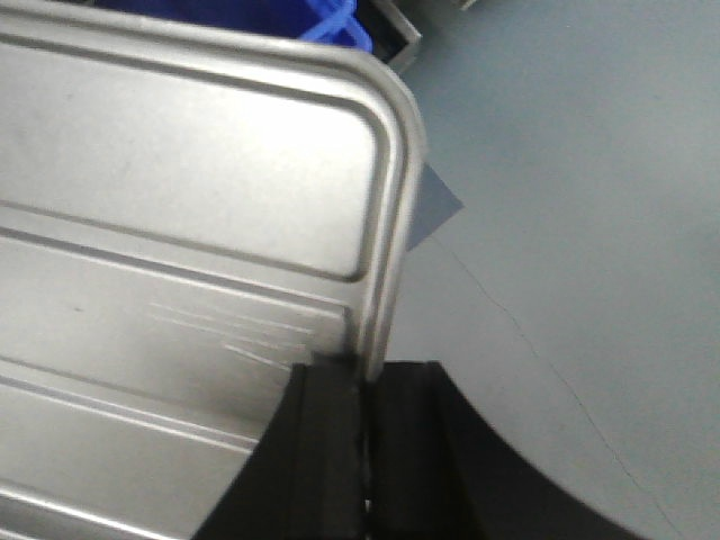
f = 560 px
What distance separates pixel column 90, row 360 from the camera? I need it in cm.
12.0
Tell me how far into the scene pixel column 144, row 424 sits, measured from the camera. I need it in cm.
12.6
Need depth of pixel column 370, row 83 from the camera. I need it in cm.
10.3
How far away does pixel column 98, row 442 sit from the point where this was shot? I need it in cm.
13.3
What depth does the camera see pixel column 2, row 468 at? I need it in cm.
14.3
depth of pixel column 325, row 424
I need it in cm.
8.7
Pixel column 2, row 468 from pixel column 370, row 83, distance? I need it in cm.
13.3
